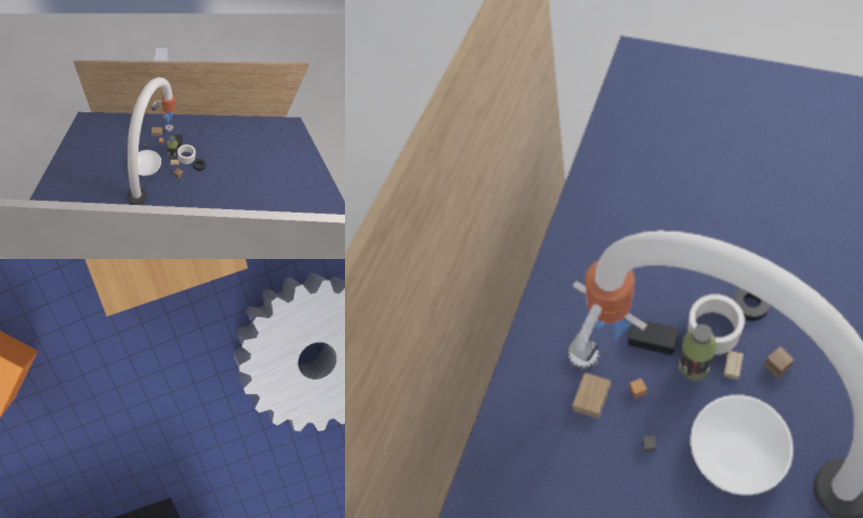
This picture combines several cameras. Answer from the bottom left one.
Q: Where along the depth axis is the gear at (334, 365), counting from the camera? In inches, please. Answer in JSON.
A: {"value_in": 6.7}
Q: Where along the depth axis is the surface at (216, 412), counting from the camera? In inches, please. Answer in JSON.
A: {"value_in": 7.6}
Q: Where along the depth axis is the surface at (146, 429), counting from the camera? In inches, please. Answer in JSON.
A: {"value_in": 7.7}
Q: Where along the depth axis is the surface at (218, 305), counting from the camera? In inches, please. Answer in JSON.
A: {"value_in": 7.1}
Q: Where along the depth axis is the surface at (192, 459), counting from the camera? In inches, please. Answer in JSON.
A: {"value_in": 7.9}
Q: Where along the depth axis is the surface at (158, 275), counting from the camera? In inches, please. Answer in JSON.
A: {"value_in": 6.0}
